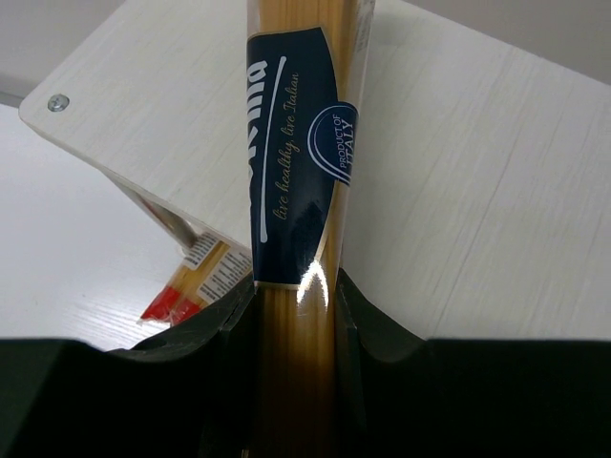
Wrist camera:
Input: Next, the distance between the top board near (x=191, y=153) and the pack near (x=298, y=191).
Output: 10.3 cm.
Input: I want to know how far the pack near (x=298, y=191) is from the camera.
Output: 12.5 cm.
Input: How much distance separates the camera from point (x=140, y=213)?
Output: 57.0 cm.
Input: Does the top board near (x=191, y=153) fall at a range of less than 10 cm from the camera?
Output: No.
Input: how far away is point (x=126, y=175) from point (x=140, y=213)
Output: 40.5 cm.
